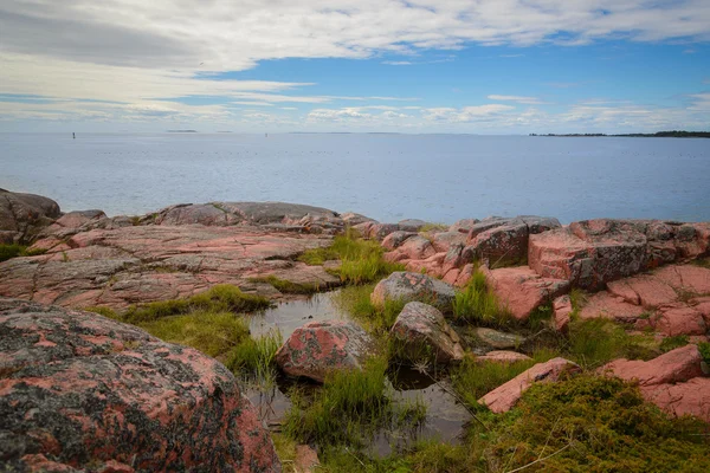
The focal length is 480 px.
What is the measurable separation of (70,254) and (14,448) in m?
12.1

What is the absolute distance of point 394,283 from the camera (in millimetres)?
9602

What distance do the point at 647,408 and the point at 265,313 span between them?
674 cm

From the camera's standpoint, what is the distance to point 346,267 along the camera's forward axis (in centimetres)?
1184

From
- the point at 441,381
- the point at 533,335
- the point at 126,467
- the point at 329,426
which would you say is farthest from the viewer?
the point at 533,335

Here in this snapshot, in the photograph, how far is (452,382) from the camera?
6.87m

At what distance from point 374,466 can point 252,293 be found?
601cm

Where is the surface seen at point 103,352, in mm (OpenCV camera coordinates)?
(-1560, 723, 2965)

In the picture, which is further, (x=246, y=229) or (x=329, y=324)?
(x=246, y=229)

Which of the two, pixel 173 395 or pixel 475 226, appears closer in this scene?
pixel 173 395

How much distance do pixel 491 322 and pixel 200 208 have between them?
50.0 feet

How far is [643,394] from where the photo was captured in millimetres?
5430

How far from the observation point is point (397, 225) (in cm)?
1686

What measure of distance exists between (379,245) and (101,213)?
13.6m

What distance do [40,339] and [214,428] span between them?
1.13 m

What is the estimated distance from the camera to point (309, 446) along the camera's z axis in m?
5.41

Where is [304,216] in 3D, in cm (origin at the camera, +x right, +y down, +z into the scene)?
(-211, -82, 2003)

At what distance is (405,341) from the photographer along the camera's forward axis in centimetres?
749

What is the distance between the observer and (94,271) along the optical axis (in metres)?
11.0

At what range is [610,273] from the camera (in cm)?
926

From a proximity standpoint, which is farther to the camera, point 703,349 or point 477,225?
point 477,225

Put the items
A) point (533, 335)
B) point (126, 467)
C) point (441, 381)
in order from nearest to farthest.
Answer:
point (126, 467)
point (441, 381)
point (533, 335)

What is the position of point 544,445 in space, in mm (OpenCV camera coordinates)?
(1714, 1885, 4312)
